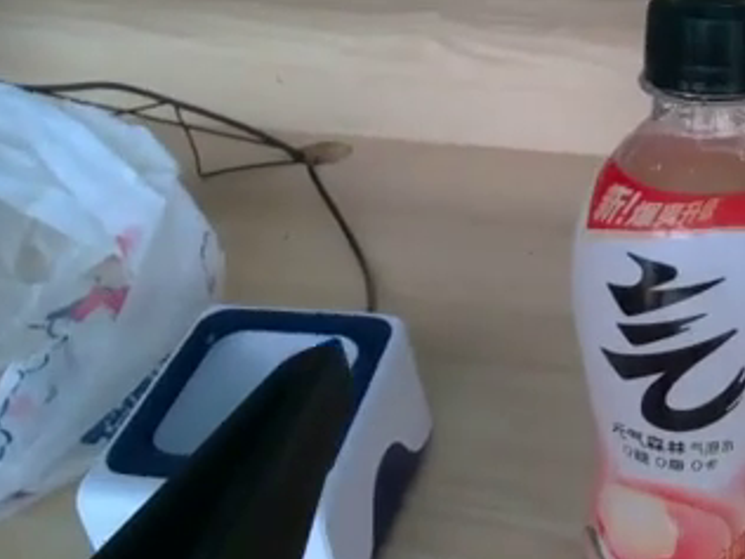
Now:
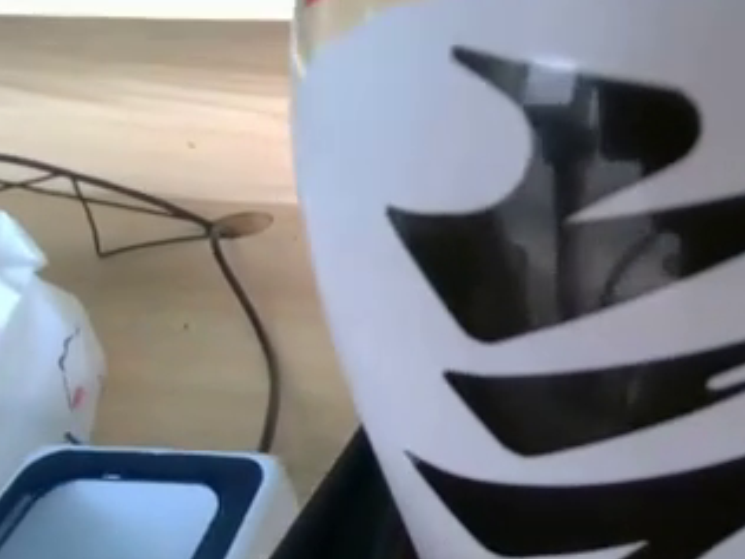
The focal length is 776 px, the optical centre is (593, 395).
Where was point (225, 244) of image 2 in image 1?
[318, 168]
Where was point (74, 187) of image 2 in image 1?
[177, 115]
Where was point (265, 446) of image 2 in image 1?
hidden
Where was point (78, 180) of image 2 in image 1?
[181, 108]
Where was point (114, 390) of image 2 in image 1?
[231, 286]
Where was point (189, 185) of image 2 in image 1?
[279, 116]
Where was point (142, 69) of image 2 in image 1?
[240, 7]
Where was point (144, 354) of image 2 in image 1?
[252, 259]
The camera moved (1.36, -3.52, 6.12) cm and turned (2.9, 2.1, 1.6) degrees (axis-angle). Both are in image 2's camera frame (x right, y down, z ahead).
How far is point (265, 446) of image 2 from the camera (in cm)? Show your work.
In image 1: hidden, so can't triangulate
Depth by eye ≈ 37.4 cm
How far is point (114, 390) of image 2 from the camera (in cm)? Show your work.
In image 1: (231, 286)
Lens distortion: small
Without the rotation = (231, 286) rotated by (-2.9, -2.1, -1.6) degrees = (195, 335)
Parallax in x = 195 − 114 = 81 px
Pixels from centre = 195 − 593 = -398 px
Depth = (focal length × move right − pixels from centre × move ahead) ÷ parallax = (776 × 1.36 − (-398) × 6.12) ÷ 81 = (1055.36 − (-2435.76)) ÷ 81 = 3491.12 ÷ 81 = 43.1 cm
